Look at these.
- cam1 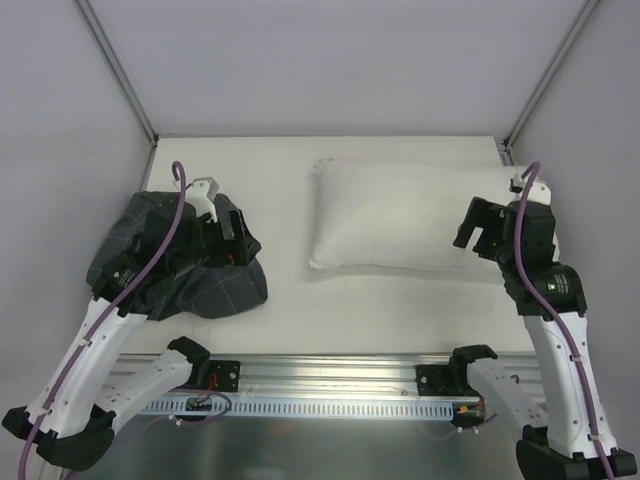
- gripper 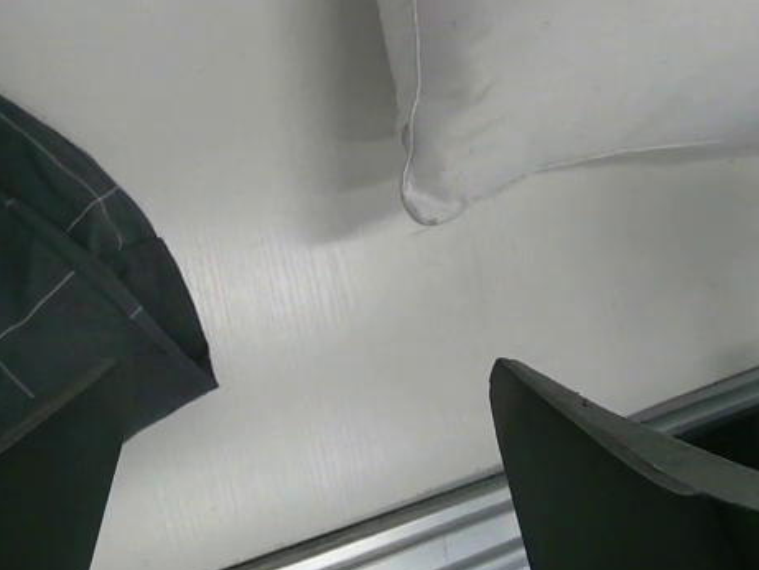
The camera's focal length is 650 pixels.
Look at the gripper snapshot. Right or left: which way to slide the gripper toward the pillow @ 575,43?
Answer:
Right for the pillow @ 575,43.
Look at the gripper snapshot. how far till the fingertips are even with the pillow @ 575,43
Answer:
About 22.0 cm, forward only.
